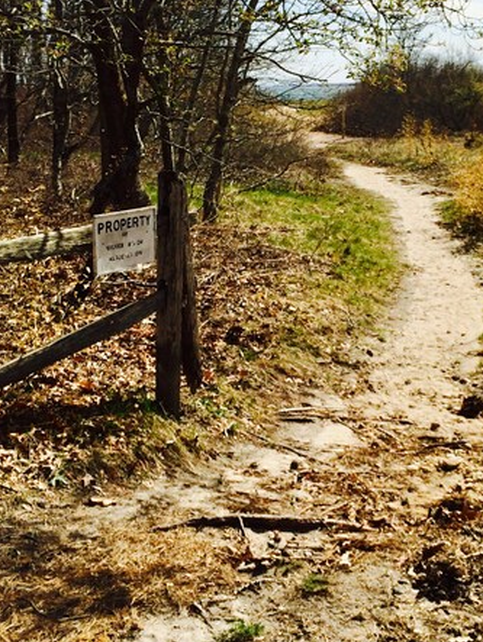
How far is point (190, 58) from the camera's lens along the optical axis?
891 centimetres

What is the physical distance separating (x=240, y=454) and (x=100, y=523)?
1.45 metres

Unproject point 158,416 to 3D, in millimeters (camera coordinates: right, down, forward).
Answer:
(-629, 732, 6195)

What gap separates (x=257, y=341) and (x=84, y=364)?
6.51ft

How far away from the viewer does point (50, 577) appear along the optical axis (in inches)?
177

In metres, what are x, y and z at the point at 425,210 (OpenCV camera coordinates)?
(4.48, -2.69, 18.92)

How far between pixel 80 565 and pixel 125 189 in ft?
18.9

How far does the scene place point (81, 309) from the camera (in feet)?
25.2

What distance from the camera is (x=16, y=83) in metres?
16.1

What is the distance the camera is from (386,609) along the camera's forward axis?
14.0ft

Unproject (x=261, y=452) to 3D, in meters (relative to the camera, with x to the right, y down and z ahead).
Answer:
(0.16, 1.03, 6.26)

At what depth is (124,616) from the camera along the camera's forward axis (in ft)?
13.7

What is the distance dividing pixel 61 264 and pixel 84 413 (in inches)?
122

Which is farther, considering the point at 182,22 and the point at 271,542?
the point at 182,22

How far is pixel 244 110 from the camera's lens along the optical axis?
15.0m

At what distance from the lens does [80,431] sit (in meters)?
5.82

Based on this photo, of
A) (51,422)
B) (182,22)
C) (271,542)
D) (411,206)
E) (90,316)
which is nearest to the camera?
(271,542)

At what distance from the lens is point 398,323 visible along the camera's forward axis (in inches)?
391

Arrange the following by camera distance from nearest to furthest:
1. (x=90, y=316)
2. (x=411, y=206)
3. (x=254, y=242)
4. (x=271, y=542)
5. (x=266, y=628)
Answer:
1. (x=266, y=628)
2. (x=271, y=542)
3. (x=90, y=316)
4. (x=254, y=242)
5. (x=411, y=206)

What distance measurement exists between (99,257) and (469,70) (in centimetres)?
3485

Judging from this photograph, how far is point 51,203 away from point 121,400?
6309 mm

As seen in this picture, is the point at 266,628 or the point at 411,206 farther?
the point at 411,206

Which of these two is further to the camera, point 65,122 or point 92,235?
point 65,122
